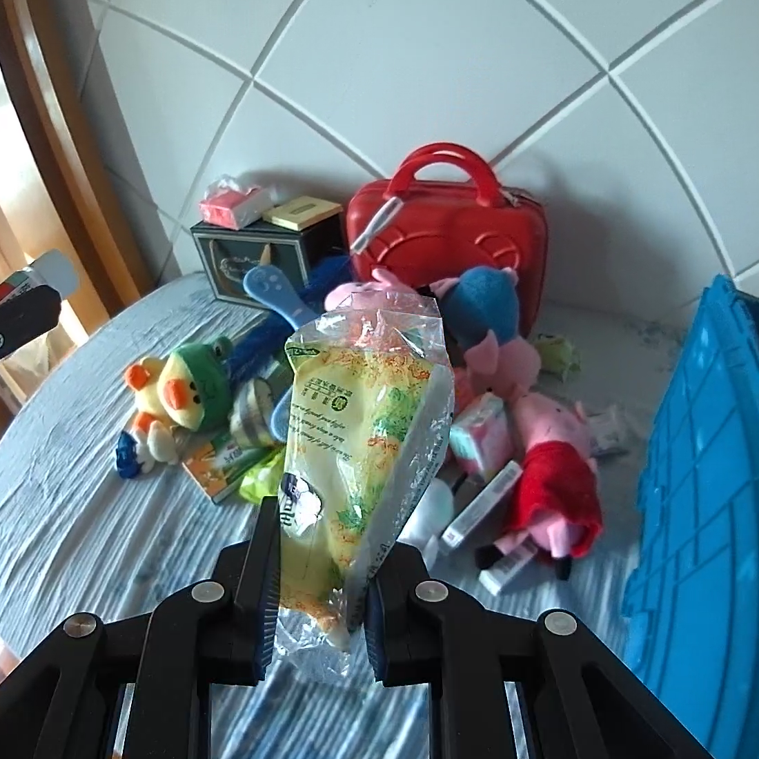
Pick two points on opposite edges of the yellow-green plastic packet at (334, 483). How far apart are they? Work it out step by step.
Physical span ≈ 3.3 cm
Edge pixels: (281, 481), (425, 489)
Span in pixels = √((425 − 281)² + (489 − 481)²) = 144 px
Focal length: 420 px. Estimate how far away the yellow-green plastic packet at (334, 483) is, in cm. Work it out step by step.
Depth = focal length × physical span ÷ span in pixels = 420 × 3.3 ÷ 144 = 9.6 cm
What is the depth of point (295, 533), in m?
0.094
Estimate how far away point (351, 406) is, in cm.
9.4
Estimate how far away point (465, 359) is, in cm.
45.1
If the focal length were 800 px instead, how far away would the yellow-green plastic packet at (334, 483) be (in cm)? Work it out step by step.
Depth = focal length × physical span ÷ span in pixels = 800 × 3.3 ÷ 144 = 18.3 cm
